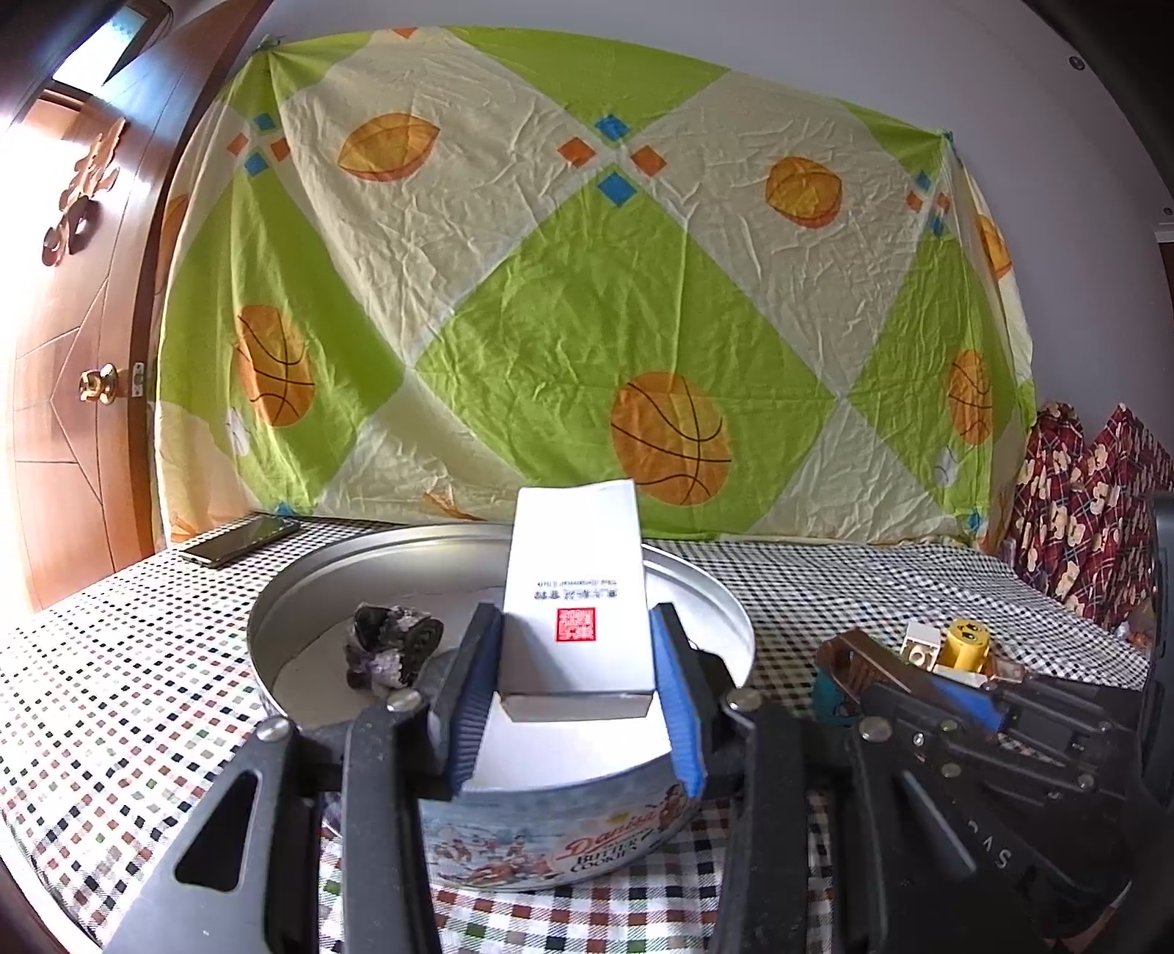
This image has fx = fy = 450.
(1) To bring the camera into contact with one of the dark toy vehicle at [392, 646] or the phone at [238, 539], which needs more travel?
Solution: the phone
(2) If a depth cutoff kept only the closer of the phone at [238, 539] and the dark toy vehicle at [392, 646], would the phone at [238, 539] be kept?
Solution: no
